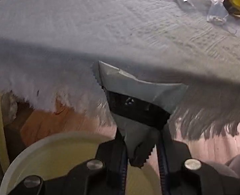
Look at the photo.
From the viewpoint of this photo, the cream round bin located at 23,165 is 275 mm away.
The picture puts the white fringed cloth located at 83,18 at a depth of 309 mm.
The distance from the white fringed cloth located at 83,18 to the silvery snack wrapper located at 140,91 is 246 mm.
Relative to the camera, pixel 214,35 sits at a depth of 319 mm.
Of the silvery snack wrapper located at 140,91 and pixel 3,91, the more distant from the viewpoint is pixel 3,91.
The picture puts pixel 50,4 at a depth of 339 mm.
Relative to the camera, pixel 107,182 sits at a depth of 78 mm.
